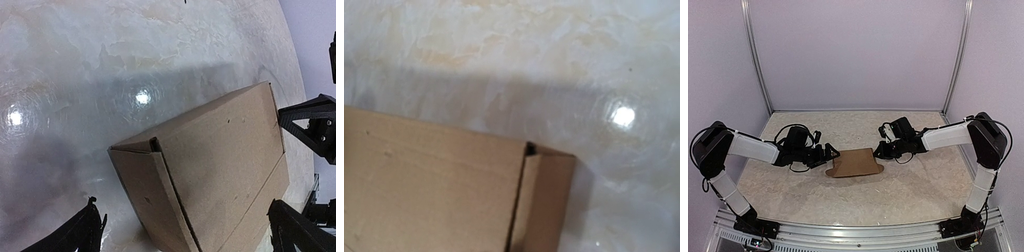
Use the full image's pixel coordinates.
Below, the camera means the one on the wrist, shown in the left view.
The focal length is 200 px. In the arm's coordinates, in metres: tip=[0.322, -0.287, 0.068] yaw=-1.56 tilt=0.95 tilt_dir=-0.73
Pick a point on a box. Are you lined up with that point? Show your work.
Box: at (215, 167)
Going straight down, the gripper lands at: (171, 211)
Error right in the image ~ 0.034 m
Error up in the image ~ 0.024 m
Image right, in the arm's axes = (cos(yaw), sin(yaw)) = (cos(-1.56), sin(-1.56)) = (0.011, -1.000)
Image up, in the arm's axes = (-sin(yaw), cos(yaw)) = (1.000, 0.011)
Move = error right * image right + error up * image up = 0.034 * (0.011, -1.000) + 0.024 * (1.000, 0.011) = (0.024, -0.034) m
New position = tip + move = (0.322, -0.287) + (0.024, -0.034) = (0.346, -0.321) m
Length of the move = sqrt(0.024**2 + (-0.034)**2) = 0.042 m
Lined up (within 0.02 m)? 0.042 >= 0.02, so no
